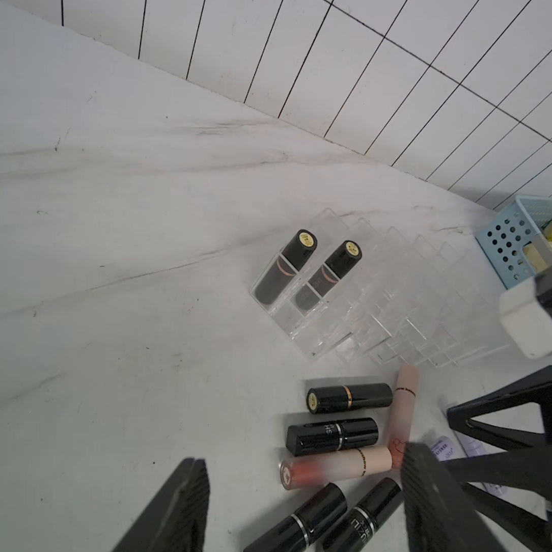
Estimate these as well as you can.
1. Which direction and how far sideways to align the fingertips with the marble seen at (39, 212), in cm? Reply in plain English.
Measured left/right from the fingertips, the marble seen at (39, 212) sits 18.3 cm to the left.
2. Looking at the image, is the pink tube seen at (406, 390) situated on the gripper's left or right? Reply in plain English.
Compared with the jaws, the pink tube seen at (406, 390) is off to the right.
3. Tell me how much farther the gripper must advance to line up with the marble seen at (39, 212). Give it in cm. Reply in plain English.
Projected onto the approach axis, the distance from the fingertips to the marble seen at (39, 212) comes to 18.4 cm.
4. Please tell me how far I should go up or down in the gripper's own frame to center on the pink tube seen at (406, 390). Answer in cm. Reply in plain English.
The up/down move of the end effector in its own frame that lines it up with the pink tube seen at (406, 390) is 14.4 cm down.
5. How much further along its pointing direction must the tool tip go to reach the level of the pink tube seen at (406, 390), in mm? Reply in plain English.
The forward offset of the pink tube seen at (406, 390) from the gripper's fingertips along the gripper's pointing direction is 175 mm.
